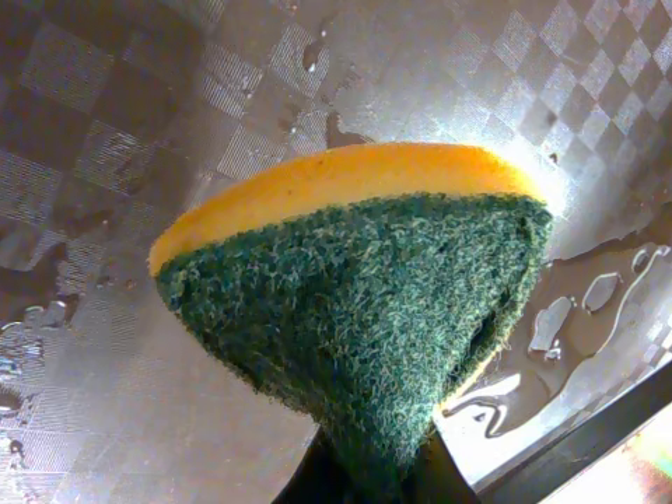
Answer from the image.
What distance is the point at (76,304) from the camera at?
approximately 10.8 centimetres
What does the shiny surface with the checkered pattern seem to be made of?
Metal, probably stainless steel
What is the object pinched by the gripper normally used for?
Scrubbing and washing dishes
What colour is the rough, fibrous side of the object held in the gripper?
Dark green
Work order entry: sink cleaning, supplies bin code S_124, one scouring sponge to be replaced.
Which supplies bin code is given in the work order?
The supplies bin code is S_124.
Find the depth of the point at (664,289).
approximately 21.9 centimetres
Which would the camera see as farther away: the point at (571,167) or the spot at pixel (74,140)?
the point at (571,167)
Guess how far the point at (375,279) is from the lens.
approximately 6.4 centimetres
